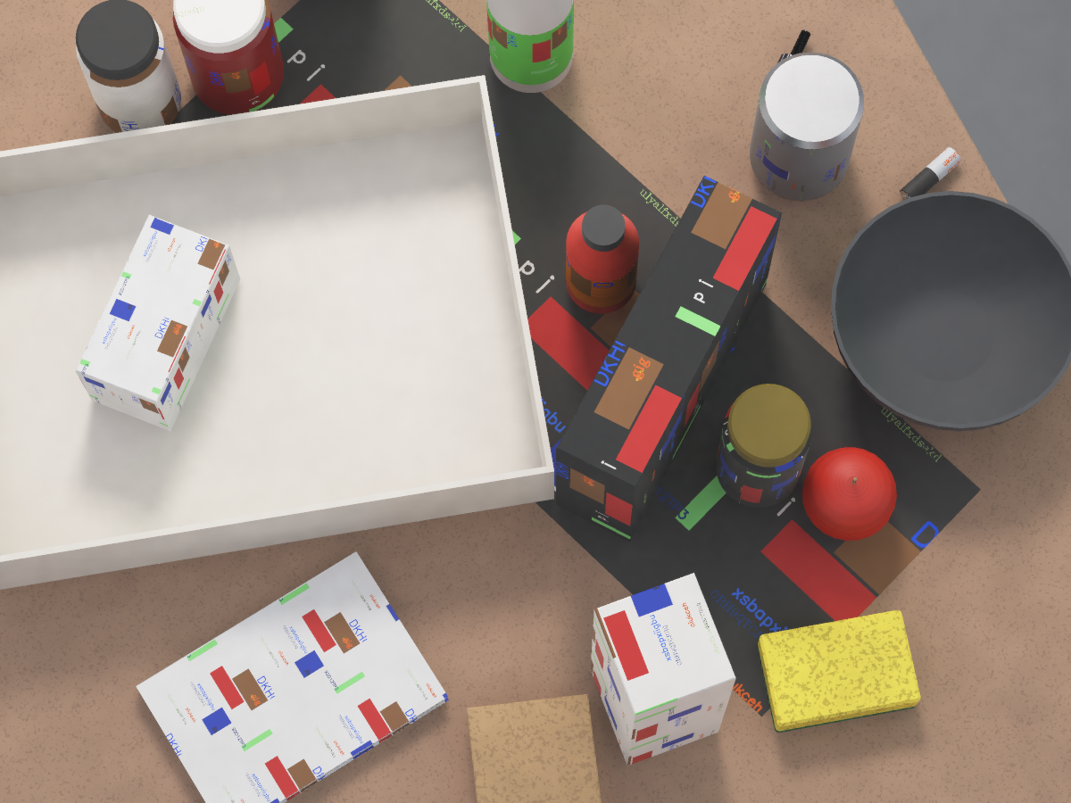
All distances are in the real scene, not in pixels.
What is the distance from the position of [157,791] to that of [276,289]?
375mm

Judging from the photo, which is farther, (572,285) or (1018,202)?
(1018,202)

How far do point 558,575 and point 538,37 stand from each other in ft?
1.257

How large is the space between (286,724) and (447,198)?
0.408 meters

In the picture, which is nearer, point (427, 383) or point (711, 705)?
point (711, 705)

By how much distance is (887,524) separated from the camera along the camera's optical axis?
1.967m

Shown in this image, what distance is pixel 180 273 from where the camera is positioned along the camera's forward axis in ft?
6.376

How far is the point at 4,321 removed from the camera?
6.601 ft

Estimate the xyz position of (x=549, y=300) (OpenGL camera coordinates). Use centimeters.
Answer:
(1.0, 7.4, -201.7)

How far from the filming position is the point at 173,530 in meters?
1.892

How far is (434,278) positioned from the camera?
2019 mm

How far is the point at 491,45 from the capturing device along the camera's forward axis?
2.029 metres

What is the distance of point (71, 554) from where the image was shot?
189.9 cm

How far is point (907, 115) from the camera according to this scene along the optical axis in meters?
2.057

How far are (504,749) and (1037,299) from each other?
0.504m

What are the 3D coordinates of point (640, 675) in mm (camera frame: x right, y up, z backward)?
(66, -173, -1735)

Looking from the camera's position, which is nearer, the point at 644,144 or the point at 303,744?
the point at 303,744

